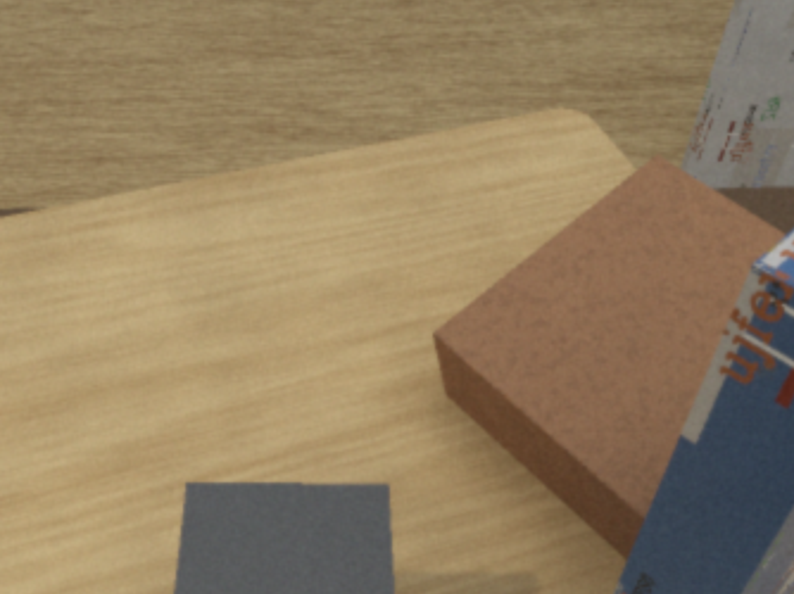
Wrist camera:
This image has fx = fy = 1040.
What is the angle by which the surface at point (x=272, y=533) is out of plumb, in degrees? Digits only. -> 90
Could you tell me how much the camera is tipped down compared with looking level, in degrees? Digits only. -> 44
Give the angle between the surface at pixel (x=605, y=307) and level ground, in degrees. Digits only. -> 16
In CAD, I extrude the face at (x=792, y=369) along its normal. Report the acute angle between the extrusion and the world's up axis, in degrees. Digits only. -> 90
